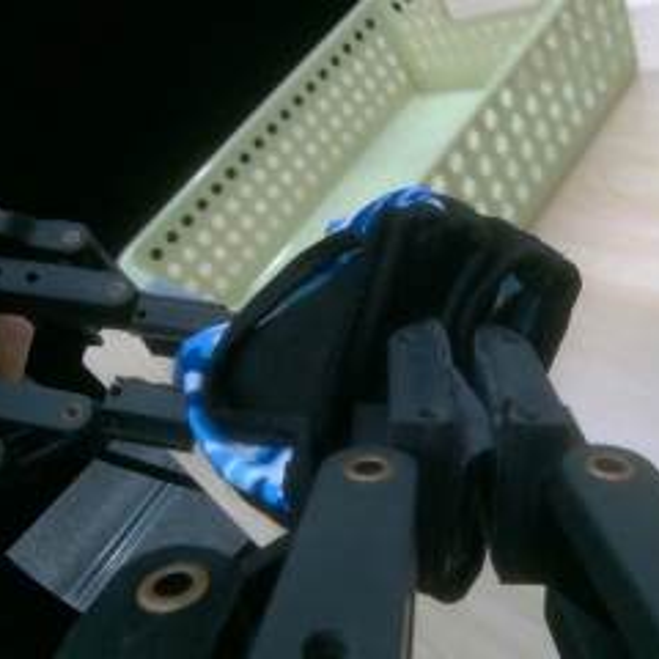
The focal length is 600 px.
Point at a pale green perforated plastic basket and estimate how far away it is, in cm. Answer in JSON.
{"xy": [432, 100], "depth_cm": 47.1}
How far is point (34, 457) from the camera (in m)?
0.151
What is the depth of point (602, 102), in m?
0.340
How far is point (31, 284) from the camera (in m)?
0.171
